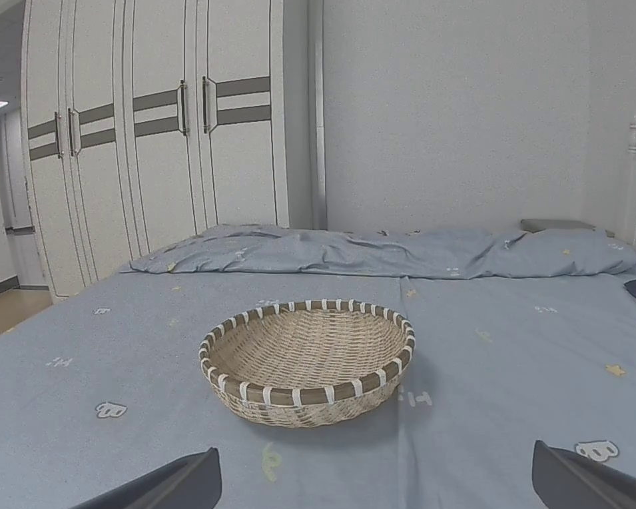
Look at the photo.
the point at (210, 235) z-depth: 1.30 m
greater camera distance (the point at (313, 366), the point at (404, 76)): the point at (404, 76)
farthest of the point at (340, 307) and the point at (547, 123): the point at (547, 123)
